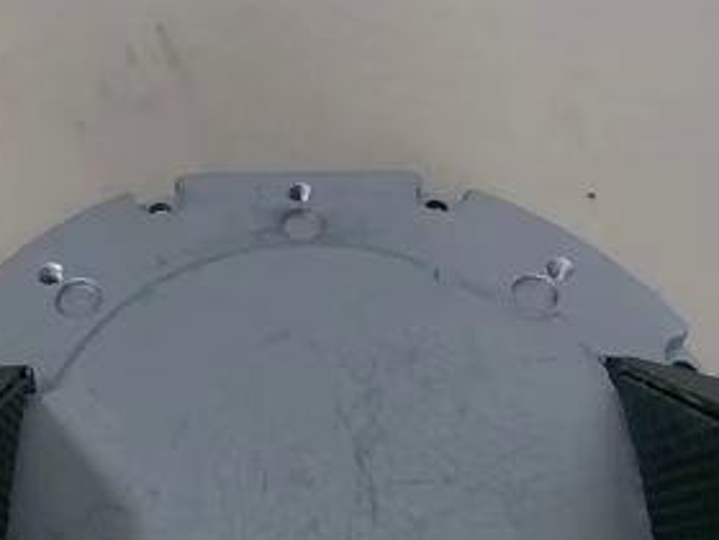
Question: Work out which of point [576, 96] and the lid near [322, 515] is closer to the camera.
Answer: The lid near [322, 515]

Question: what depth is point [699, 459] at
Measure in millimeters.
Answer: 85 millimeters

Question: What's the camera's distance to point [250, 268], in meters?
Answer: 0.101 meters

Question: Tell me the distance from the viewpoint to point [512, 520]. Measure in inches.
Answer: 3.5 inches

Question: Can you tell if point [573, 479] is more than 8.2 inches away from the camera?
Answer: No

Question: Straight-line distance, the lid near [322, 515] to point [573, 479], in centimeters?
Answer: 2.3 centimeters

